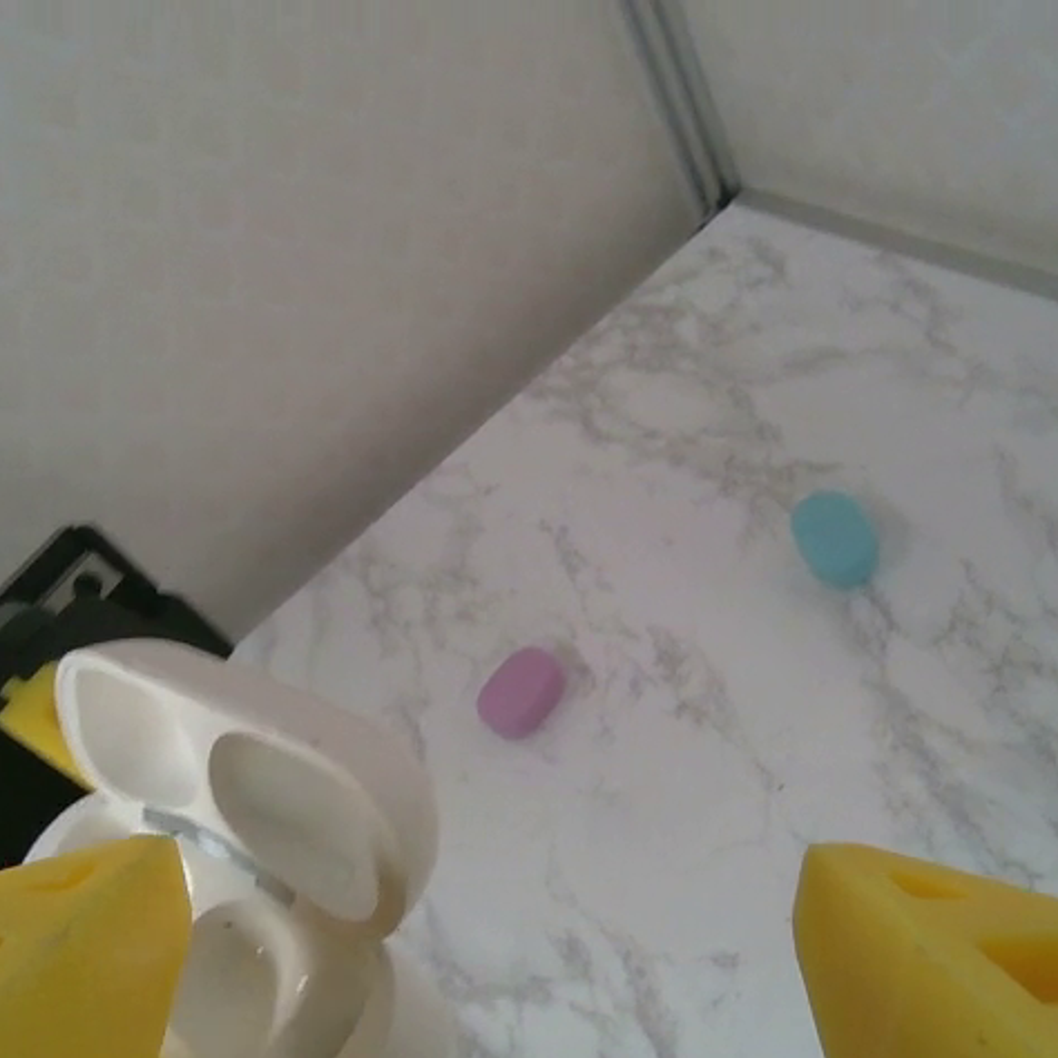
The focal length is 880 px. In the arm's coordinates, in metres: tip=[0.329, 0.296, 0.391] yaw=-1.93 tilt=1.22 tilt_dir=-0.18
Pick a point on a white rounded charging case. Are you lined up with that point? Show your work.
White rounded charging case: pixel (300, 813)
Where the gripper would land, going straight down: (490, 877)
Error right in the picture ~ -0.015 m
Error up in the picture ~ 0.005 m
Picture right, in the arm's axes = (cos(yaw), sin(yaw)) = (cos(-1.93), sin(-1.93)) = (-0.352, -0.936)
Picture up, in the arm's axes = (-sin(yaw), cos(yaw)) = (0.936, -0.352)
Move = error right * picture right + error up * picture up = -0.015 * (-0.352, -0.936) + 0.005 * (0.936, -0.352) = (0.010, 0.012) m
Target = tip + move = (0.329, 0.296) + (0.010, 0.012) = (0.339, 0.308) m
Distance to move = sqrt(0.010**2 + 0.012**2) = 0.016 m
Lined up (within 0.02 m)? 0.016 < 0.02, so yes
